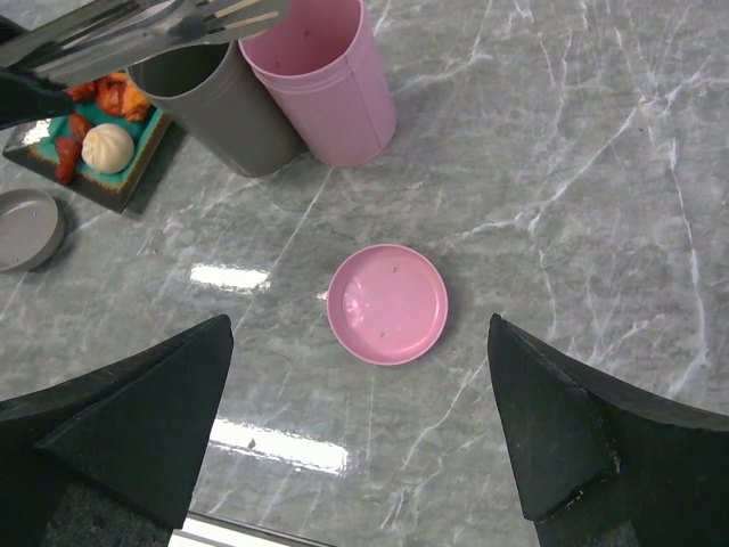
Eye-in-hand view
<question>need distance pixel <504, 397> to pixel <328, 189>
[a] 33.2 inches
[b] 22.5 inches
[c] 15.2 inches</question>
<answer>c</answer>
<question>need distance pixel <469, 92> to pixel <541, 377>
[a] 17.2 inches
[b] 9.5 inches
[c] 31.1 inches
[d] 56.2 inches</question>
<answer>a</answer>
<question>need distance pixel <375, 270> to pixel <164, 66>
[a] 23.7 inches
[b] 10.8 inches
[c] 16.0 inches</question>
<answer>b</answer>
<question>How far does pixel <328, 189> lie from the point of view of this shot?
[a] 51.5 inches
[b] 31.4 inches
[c] 19.1 inches</question>
<answer>c</answer>
